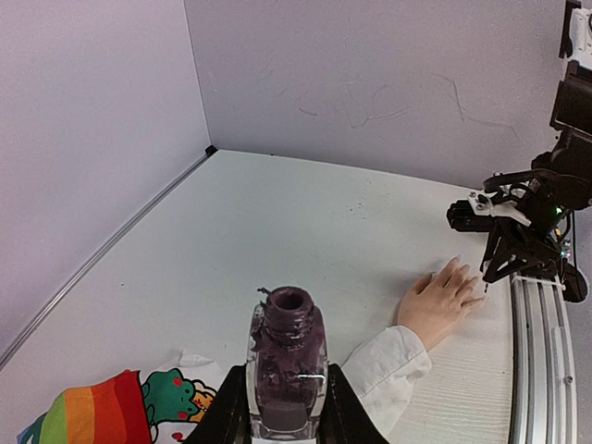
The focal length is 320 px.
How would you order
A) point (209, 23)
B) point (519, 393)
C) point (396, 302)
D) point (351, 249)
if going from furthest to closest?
point (209, 23) > point (351, 249) > point (396, 302) > point (519, 393)

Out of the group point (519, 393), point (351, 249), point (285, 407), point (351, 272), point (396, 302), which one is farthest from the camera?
point (351, 249)

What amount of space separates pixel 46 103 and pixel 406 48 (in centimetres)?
67.5

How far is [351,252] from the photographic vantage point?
19.63 inches

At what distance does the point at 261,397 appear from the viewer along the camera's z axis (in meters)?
0.070

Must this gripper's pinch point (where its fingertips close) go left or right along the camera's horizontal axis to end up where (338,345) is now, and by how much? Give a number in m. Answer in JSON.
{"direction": "right", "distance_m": 0.063}

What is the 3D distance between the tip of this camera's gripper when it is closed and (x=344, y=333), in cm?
31.7

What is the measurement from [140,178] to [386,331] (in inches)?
23.69

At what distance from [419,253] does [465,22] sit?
0.442 m

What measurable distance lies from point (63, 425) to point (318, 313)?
36.4 cm

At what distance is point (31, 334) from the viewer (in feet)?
1.310

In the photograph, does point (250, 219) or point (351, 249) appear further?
point (250, 219)

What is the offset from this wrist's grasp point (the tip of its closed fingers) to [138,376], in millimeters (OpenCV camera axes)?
(-170, 130, 204)

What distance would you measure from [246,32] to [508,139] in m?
0.628

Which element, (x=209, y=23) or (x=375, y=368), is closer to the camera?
(x=375, y=368)

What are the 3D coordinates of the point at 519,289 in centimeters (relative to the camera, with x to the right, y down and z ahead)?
(35.1, 11.2, 38.1)

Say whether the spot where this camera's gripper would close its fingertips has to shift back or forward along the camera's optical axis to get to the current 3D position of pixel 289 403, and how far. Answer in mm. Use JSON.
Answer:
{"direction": "back", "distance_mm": 24}

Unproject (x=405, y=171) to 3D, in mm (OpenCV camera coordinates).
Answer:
(275, -104, 698)

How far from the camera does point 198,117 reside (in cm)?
81.5

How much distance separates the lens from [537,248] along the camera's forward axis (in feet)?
0.873

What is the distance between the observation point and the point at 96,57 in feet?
1.562

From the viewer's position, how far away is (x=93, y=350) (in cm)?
37.9

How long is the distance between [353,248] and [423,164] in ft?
1.016

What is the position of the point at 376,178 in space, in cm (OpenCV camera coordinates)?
(18.9, -8.0, 65.9)

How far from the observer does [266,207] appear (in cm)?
61.4

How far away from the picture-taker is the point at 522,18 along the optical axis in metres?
0.391

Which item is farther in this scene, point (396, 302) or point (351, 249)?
point (351, 249)
